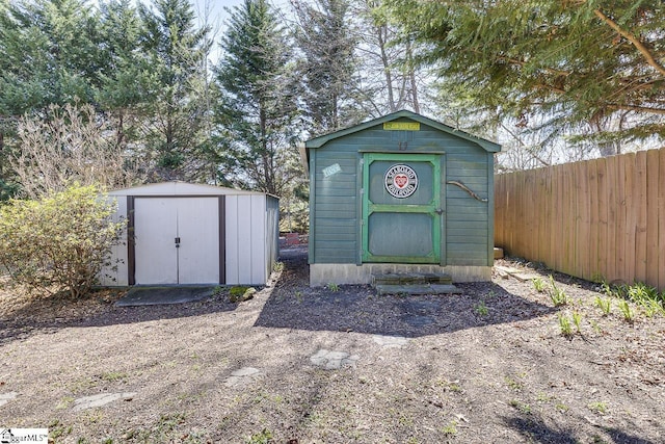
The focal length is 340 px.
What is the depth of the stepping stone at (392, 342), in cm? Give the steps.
Edges: (373, 339), (408, 342)
Actual size ≈ 33.7 cm
Apparent size = sqrt((408 - 373)^2 + (342 - 339)^2) = 35 px
Distance = focal length * actual size / apparent size = 340 * 33.7 / 35 = 327.4 cm
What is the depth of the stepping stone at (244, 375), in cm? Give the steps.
Edges: (223, 383), (260, 370)
Actual size ≈ 28.9 cm
Apparent size = sqrt((260 - 223)^2 + (383 - 370)^2) = 39 px
Distance = focal length * actual size / apparent size = 340 * 28.9 / 39 = 251.9 cm
